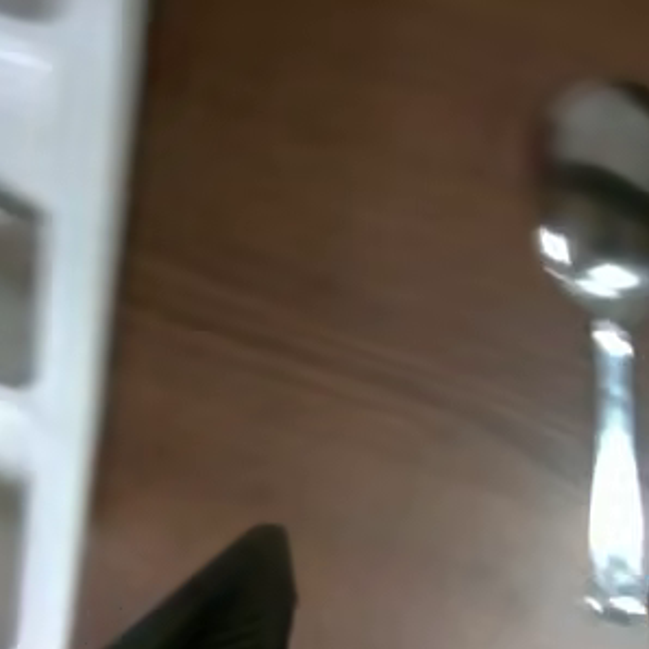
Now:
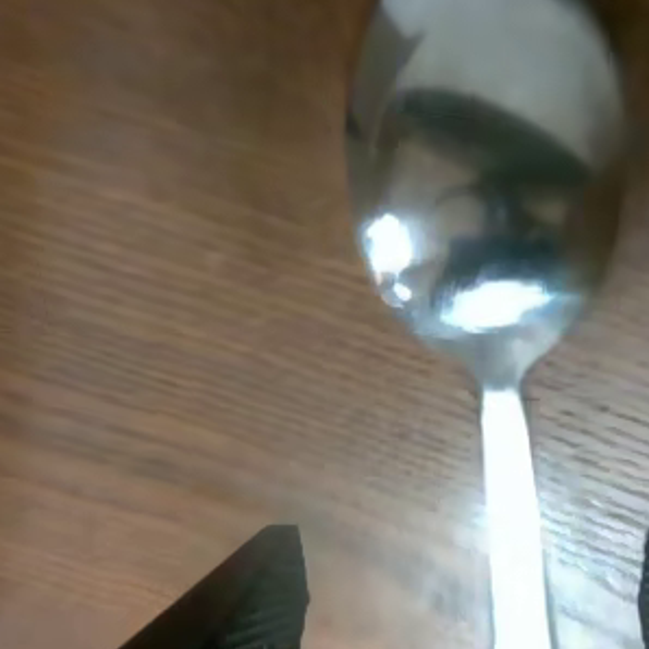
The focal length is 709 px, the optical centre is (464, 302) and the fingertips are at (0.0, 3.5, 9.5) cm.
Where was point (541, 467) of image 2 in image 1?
[629, 382]
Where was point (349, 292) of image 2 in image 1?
[526, 274]
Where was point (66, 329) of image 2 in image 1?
[354, 298]
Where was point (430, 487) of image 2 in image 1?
[560, 394]
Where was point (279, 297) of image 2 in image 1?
[484, 276]
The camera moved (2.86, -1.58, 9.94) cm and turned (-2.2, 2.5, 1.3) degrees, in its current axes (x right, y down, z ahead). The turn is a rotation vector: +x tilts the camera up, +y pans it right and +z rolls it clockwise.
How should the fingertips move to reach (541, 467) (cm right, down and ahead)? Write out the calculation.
Match in image 1: (629, 382)
Lens distortion: small
Corrected for the turn = (629, 382) rotated by (2.2, -2.5, -1.3) degrees = (598, 351)
Parallax in y = 351 - 467 = -116 px
Pixels from centre = 351 - 302 = 49 px
Depth = (focal length · move down - pixels from centre · move ahead) / parallax = (709 · (-1.58) - 49 · 9.94) / (-116) = (-1120.22 - 487.06) / (-116) = -1607.28 / (-116) = 13.9 cm
Right of the camera = (x - centre x) · depth / focal length = (541 - 464) · 13.9 / 709 = 1.5 cm
Down from the camera = (y - centre y) · depth / focal length = (467 - 302) · 13.9 / 709 = 3.2 cm
Offset = (right, down, depth) - fingertips = (1.5, 3.2, 13.9) - (0.0, 3.5, 9.5) = (1.5, -0.3, 4.4) cm
Between the fingers? no
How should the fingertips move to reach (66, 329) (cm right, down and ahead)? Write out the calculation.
Match in image 1: (354, 298)
Lens distortion: small
Corrected for the turn = (354, 298) rotated by (2.2, -2.5, -1.3) degrees = (322, 273)
Parallax in x = 322 - 66 = 256 px
Pixels from centre = 322 - 464 = -142 px
Depth = (focal length · move right - pixels from centre · move ahead) / parallax = (709 · 2.86 - (-142) · 9.94) / 256 = (2027.74 - (-1411.48)) / 256 = 3439.22 / 256 = 13.4 cm
Right of the camera = (x - centre x) · depth / focal length = (66 - 464) · 13.4 / 709 = -7.5 cm
Down from the camera = (y - centre y) · depth / focal length = (329 - 302) · 13.4 / 709 = 0.5 cm
Offset = (right, down, depth) - fingertips = (-7.5, 0.5, 13.4) - (0.0, 3.5, 9.5) = (-7.5, -3.0, 3.9) cm
Between the fingers? no
